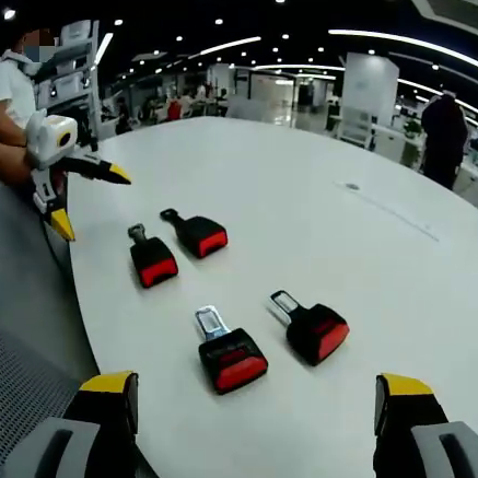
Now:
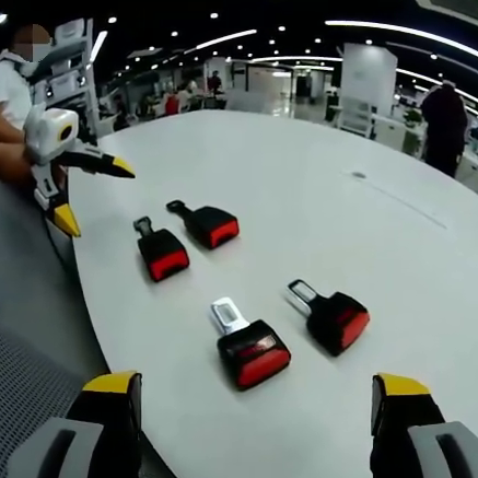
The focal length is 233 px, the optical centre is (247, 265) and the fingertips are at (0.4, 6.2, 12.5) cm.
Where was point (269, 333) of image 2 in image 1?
[248, 341]
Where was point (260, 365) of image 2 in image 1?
[238, 372]
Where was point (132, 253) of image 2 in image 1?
[125, 258]
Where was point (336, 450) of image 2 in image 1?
[318, 454]
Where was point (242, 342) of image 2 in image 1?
[222, 349]
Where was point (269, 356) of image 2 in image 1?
[247, 363]
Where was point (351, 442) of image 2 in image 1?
[334, 447]
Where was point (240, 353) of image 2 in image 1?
[220, 359]
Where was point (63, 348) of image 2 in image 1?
[57, 349]
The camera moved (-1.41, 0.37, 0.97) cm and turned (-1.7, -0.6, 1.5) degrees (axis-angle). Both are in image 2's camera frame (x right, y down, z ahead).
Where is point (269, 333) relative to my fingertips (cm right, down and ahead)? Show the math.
Match in image 1: (248, 341)
Lens distortion: small
Corrected for the turn = (248, 341) rotated by (1.7, 0.6, -1.5) degrees = (252, 333)
Shift in x = 252 - 269 = -17 px
Pixels from centre = 252 - 247 = 5 px
Depth = (focal length * move right - pixels from centre * move ahead) / shift = (233 * (-1.41) - 5 * 0.97) / (-17) = (-328.53 - 4.85) / (-17) = -333.38 / (-17) = 19.6 cm
Right of the camera ~ 1.9 cm
Down from the camera ~ 5.9 cm
Offset = (right, down, depth) - fingertips = (1.9, 5.9, 19.6) - (0.4, 6.2, 12.5) = (1.5, -0.3, 7.1) cm
Between the fingers? no
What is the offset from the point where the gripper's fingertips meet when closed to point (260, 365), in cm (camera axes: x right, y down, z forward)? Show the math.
Match in image 1: (238, 372)
Lens distortion: too large to triangulate
Depth ~ 17.2 cm
Right of the camera ~ 1.1 cm
Down from the camera ~ 8.0 cm
Offset = (right, down, depth) - fingertips = (1.1, 8.0, 17.2) - (0.4, 6.2, 12.5) = (0.7, 1.8, 4.7) cm
Between the fingers? no
